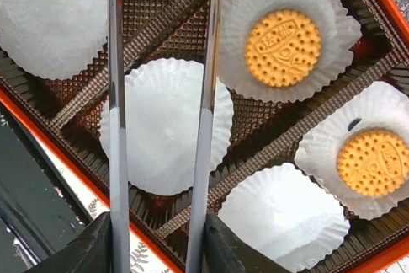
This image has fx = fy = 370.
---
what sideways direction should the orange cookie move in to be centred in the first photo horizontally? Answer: Left.
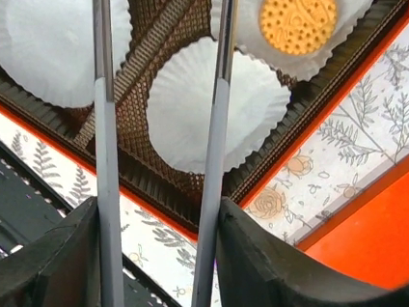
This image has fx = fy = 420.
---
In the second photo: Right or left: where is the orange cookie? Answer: Right.
